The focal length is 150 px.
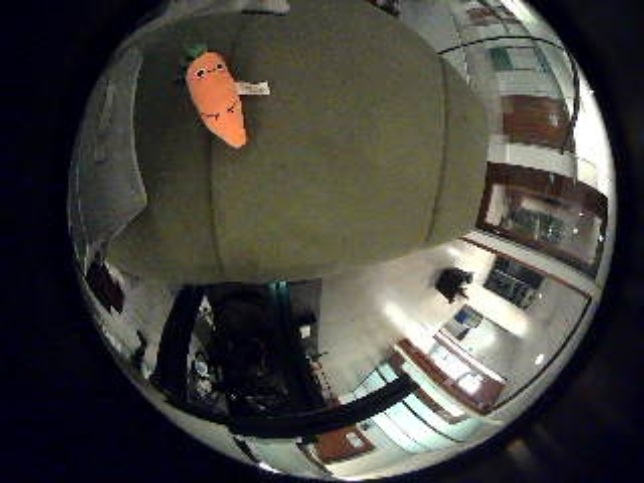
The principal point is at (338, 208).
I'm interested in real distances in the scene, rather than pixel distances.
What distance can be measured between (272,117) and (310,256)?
258mm

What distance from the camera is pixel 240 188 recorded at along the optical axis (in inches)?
8.12

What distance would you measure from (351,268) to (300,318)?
329 mm

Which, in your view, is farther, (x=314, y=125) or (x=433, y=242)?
(x=433, y=242)

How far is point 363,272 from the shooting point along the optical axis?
1.005 metres

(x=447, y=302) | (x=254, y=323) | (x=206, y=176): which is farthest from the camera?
(x=447, y=302)

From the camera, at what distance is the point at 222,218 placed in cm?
20.3

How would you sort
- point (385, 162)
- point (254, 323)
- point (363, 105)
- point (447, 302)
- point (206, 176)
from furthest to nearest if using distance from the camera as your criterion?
point (447, 302), point (254, 323), point (385, 162), point (363, 105), point (206, 176)

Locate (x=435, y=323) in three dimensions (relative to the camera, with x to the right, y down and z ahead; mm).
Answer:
(2188, 2697, 2460)

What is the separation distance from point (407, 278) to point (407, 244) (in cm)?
114.8

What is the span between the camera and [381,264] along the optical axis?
3.493 ft

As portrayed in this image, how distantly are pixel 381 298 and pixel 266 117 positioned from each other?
1.479m

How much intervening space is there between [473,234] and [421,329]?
2176 mm

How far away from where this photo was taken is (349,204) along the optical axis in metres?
0.295

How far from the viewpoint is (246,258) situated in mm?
235

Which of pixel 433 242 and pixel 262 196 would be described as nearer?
pixel 262 196

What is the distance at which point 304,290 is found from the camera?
0.432 m

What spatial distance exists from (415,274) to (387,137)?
4.910ft

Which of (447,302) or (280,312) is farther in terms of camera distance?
(447,302)

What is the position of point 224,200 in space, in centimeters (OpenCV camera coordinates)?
(-18.1, -0.8, 19.9)

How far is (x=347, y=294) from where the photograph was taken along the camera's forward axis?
0.997 metres

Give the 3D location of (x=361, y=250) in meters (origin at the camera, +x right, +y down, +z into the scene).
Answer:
(0.050, 0.106, 0.341)

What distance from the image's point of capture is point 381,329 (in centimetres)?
140.3
